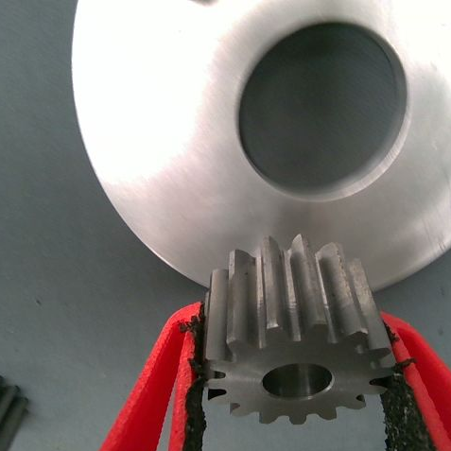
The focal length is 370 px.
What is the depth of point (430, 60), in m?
0.098
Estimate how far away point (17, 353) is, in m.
0.144
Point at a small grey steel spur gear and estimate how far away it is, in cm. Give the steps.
Location: (293, 348)
Edges: (204, 360), (375, 301)
Size in the image = √((375 - 204)² + (360 - 301)²) = 181 px
True size ≈ 3.8 cm
Depth = focal length × true size / size in the image = 370 × 3.8 / 181 = 7.8 cm
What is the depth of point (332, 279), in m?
0.080
